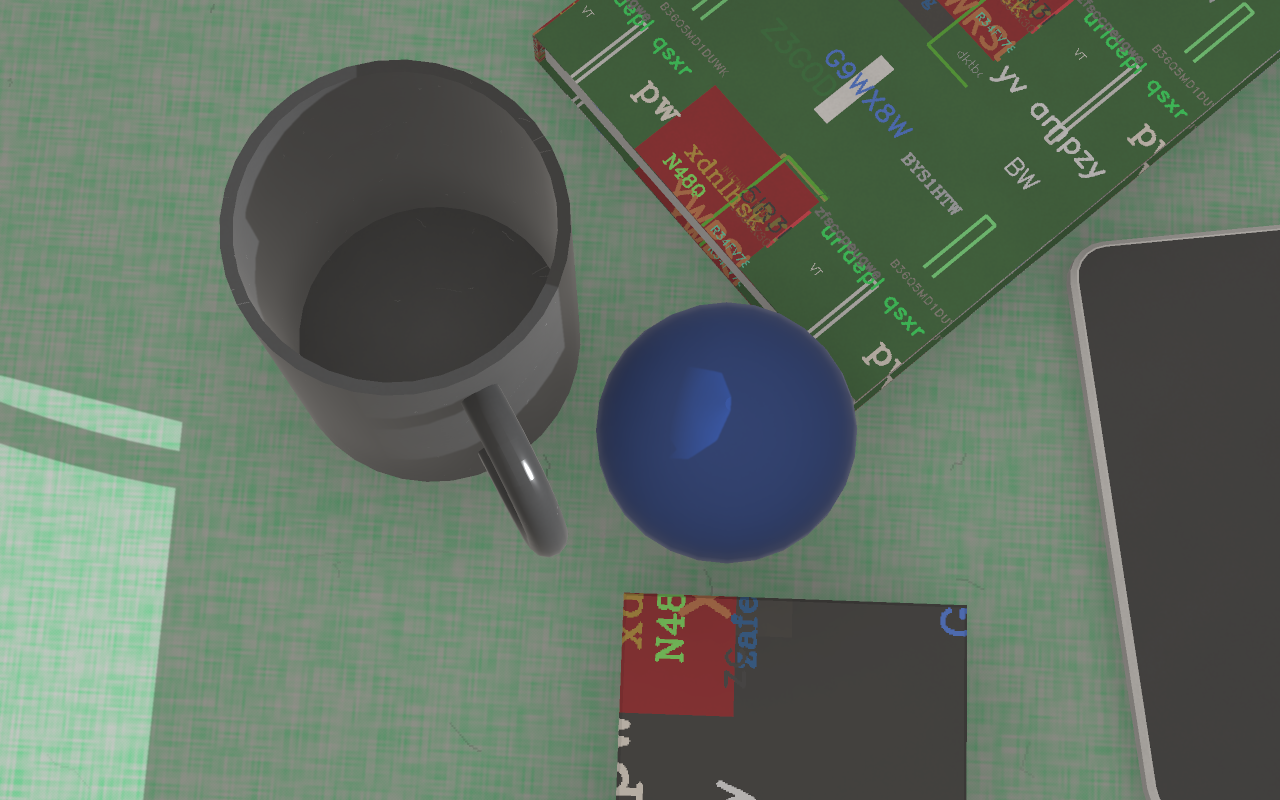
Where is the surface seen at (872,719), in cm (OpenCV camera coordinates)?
(5.9, 8.0, 53.1)

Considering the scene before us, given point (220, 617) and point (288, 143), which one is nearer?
point (288, 143)

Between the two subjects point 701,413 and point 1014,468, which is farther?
point 1014,468

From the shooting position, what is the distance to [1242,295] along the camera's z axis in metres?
0.576

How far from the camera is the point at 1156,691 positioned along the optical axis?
552 mm

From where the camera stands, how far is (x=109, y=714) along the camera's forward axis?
556 millimetres

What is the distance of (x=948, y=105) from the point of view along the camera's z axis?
0.576m

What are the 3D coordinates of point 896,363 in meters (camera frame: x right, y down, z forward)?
(0.068, -0.010, 0.559)

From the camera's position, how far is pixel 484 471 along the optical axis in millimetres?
571

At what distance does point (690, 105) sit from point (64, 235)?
177 millimetres

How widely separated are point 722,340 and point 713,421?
0.022 meters

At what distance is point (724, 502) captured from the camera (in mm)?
511

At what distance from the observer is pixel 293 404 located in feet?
1.888

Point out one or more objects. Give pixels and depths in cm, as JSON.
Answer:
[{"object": "ball", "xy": [726, 432], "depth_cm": 50.7}]

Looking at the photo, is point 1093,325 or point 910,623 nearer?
point 910,623

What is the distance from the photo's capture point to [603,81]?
57.6 cm

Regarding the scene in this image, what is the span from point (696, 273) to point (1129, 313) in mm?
119
